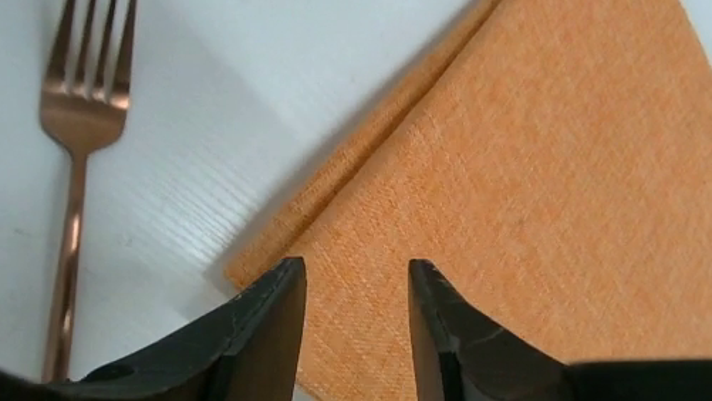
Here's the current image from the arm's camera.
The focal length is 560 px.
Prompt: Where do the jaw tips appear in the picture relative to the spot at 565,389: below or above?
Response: above

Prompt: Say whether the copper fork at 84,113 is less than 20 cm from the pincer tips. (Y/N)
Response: Y

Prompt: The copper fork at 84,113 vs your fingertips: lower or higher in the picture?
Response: higher

